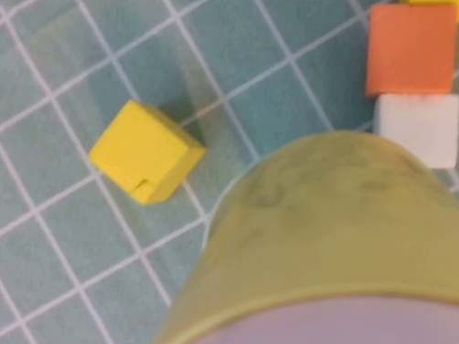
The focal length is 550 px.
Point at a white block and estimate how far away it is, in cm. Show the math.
Location: (422, 123)
Opposite edges: (375, 130), (458, 131)
Size in pixels = sqrt((458 - 375)^2 + (131 - 130)^2) = 83 px
Physical size ≈ 3.6 cm
Distance = focal length * physical size / size in pixels = 550 * 3.6 / 83 = 23.9 cm
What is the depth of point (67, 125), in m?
0.294
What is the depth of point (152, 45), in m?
0.286
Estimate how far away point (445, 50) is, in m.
0.236
